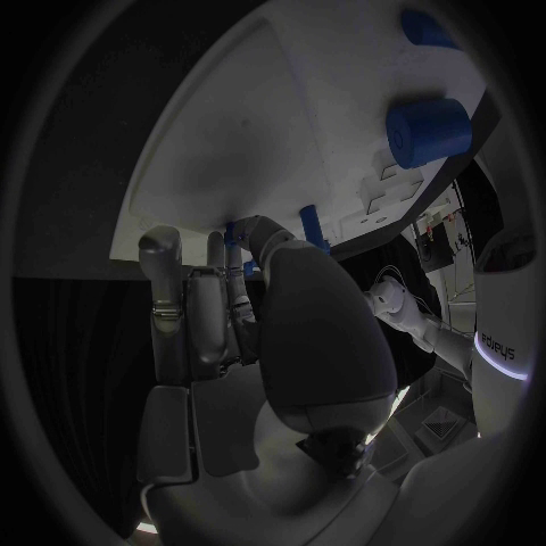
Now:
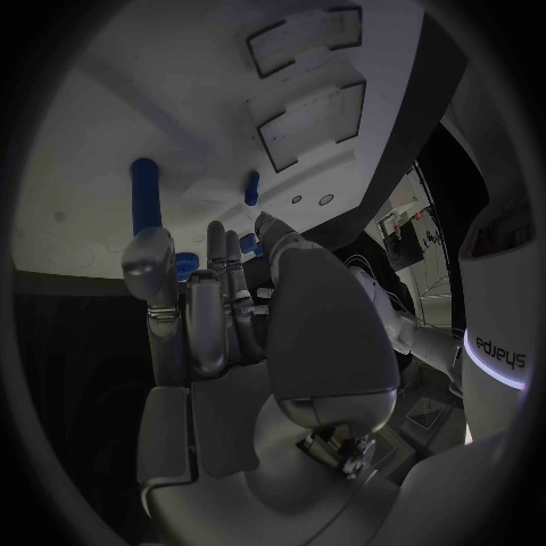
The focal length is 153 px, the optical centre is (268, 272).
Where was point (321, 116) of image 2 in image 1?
[398, 191]
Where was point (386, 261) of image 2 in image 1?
[417, 262]
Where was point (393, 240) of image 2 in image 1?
[424, 241]
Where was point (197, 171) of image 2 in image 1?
[329, 209]
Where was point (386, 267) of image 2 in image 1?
[416, 269]
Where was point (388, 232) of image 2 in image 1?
[420, 232]
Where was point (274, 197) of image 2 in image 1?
[353, 219]
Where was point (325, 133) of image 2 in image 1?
[397, 196]
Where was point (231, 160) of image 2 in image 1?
[341, 201]
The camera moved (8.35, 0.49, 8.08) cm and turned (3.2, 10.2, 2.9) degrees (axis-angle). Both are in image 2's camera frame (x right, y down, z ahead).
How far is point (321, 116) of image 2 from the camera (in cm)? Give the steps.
In image 1: (398, 191)
Lens distortion: too large to triangulate
Depth ≈ 7.2 cm
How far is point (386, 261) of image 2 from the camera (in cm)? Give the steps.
In image 1: (417, 262)
Lens distortion: too large to triangulate
Depth ≈ 131.3 cm
